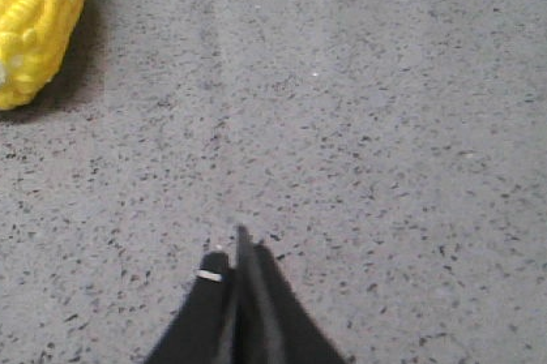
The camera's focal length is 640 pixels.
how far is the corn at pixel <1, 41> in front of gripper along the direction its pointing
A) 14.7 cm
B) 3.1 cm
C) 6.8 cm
A

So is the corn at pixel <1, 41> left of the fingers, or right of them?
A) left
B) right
A

